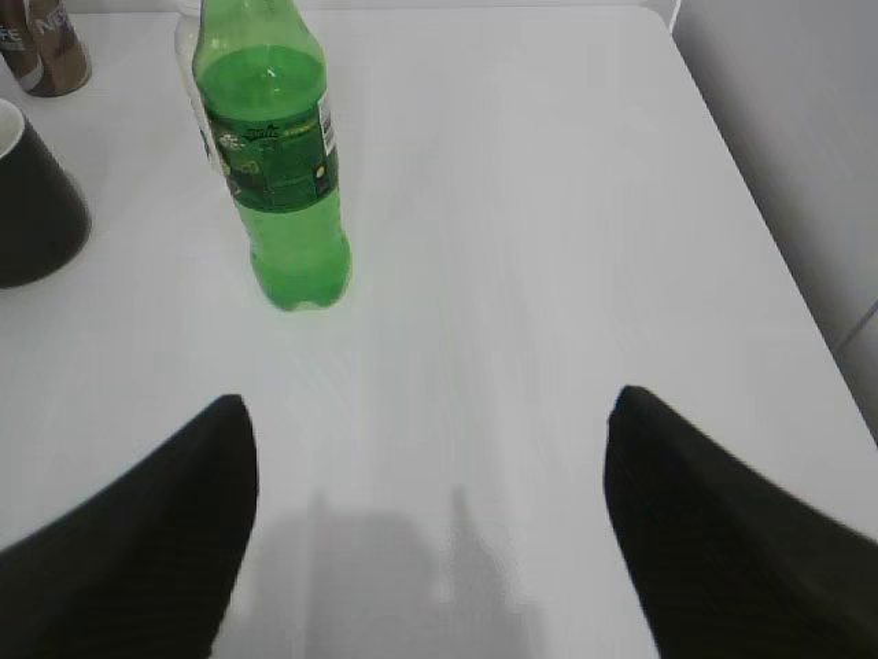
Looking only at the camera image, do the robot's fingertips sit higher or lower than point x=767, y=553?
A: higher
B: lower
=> A
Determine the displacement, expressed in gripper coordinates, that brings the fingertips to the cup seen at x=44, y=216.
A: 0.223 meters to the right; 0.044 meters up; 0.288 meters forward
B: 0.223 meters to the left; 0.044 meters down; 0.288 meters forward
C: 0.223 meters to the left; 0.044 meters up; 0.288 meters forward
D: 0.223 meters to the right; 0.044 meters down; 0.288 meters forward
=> B
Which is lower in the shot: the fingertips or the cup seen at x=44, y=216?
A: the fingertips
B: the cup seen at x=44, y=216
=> A
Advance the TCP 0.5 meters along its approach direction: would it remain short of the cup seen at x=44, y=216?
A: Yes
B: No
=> B
